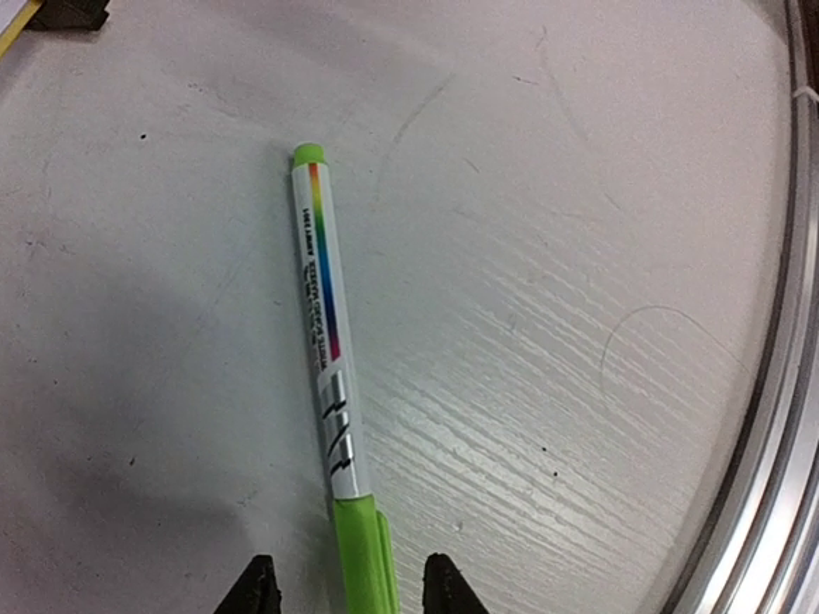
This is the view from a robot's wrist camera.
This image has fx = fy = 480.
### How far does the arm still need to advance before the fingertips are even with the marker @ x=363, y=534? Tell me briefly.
Around 0.9 in to go.

